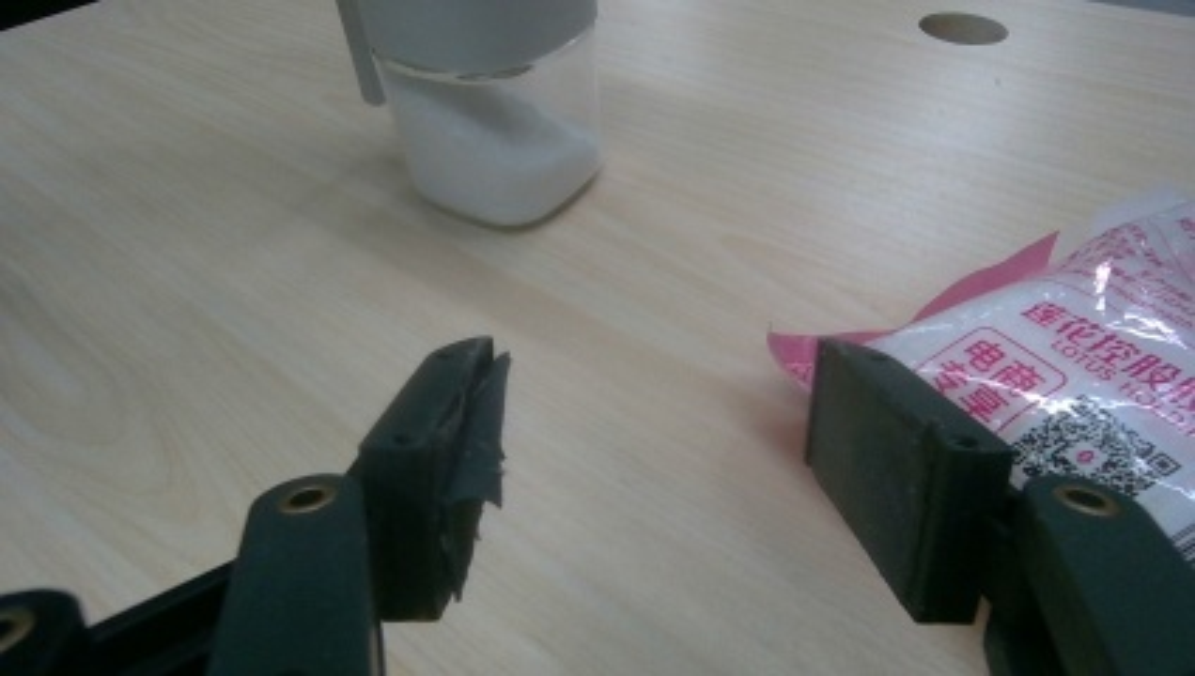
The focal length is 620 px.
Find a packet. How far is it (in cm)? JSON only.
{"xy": [1047, 345], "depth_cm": 14.3}
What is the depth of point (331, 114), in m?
0.33
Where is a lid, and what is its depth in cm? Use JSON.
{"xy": [449, 35], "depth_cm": 19.5}
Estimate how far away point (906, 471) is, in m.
0.07
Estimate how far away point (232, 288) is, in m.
0.24
